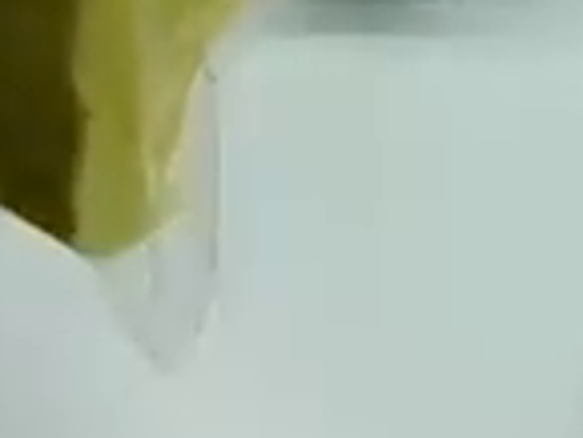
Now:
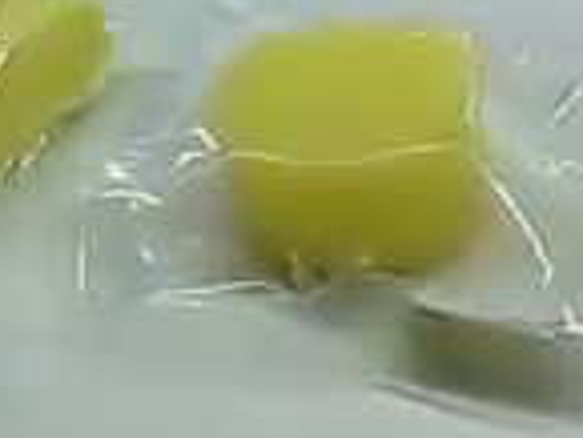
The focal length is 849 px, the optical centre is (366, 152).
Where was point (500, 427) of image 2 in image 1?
out of view
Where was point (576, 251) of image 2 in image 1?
out of view
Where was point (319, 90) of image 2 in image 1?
out of view
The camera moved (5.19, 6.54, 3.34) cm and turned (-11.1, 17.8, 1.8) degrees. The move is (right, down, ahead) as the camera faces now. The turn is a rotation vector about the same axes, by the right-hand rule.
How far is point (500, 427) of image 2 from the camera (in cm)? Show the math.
Match in image 1: out of view, so can't triangulate
Depth by eye ≈ 18.7 cm
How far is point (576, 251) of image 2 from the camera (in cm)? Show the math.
Match in image 1: out of view, so can't triangulate
Depth by eye ≈ 22.6 cm
